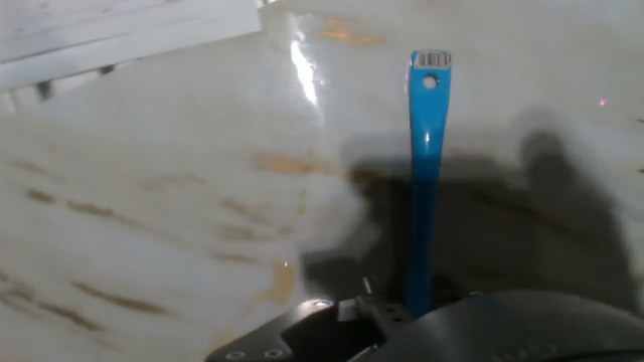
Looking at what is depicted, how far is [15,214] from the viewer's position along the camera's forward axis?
31.5cm

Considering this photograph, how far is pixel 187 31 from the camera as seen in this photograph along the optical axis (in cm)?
29.5

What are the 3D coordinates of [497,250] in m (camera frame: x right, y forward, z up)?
(0.118, 0.319, -0.048)

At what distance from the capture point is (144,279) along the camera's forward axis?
0.32 m

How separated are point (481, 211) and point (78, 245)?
280 millimetres

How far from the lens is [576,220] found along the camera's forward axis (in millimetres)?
317

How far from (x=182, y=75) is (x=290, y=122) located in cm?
7.6

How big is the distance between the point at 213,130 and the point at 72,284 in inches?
5.87

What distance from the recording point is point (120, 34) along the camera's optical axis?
0.969 feet

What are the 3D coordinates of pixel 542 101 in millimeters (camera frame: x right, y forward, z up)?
(142, 303, 54)

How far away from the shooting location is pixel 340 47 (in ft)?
0.98

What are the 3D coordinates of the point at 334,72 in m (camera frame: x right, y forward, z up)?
(0.004, 0.300, 0.073)

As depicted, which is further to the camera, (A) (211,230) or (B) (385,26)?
(A) (211,230)

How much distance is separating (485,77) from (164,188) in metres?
0.23

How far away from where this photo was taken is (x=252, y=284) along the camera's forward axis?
32.2cm

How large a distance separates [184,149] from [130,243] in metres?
0.08

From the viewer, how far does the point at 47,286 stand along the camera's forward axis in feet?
1.06

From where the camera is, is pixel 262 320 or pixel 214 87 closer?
pixel 214 87

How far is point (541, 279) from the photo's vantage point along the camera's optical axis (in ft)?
1.06

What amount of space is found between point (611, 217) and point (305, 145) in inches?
8.56
